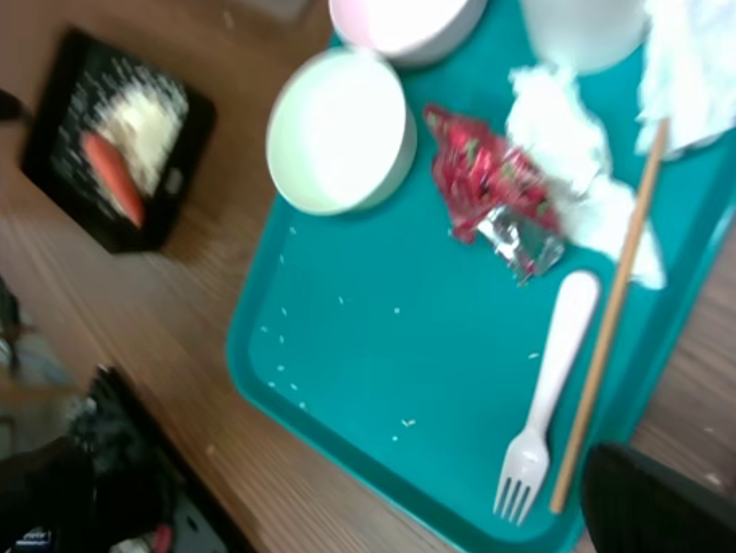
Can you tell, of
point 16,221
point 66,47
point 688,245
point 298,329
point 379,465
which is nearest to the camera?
point 688,245

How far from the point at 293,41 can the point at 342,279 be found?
225 mm

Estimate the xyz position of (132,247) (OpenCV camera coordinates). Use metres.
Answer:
(-0.232, -0.029, 0.502)

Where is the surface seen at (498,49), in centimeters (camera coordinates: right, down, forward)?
(9.0, -15.8, 36.7)

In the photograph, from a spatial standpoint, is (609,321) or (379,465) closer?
(609,321)

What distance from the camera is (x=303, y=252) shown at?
43.5 cm

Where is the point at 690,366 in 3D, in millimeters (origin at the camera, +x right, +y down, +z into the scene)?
(180, 51, 302)

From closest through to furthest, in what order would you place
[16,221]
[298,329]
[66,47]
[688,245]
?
[688,245] < [298,329] < [66,47] < [16,221]

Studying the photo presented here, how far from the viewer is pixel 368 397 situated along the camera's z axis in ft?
1.29

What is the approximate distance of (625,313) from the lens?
315 millimetres

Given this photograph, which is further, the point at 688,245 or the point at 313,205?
the point at 313,205

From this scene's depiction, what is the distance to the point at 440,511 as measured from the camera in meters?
0.36

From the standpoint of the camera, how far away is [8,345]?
76.41 inches

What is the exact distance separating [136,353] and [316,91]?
1.095ft

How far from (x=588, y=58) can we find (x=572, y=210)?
0.09 m

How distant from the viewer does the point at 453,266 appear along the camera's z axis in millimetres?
370

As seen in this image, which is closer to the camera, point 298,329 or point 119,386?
point 298,329

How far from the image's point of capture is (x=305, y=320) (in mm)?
429

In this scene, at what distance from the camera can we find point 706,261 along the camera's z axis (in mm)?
289

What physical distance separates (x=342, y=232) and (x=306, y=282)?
5.2 centimetres

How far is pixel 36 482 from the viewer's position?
0.07 metres

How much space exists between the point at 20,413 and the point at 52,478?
2485 mm

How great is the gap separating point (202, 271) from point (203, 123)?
0.467 ft
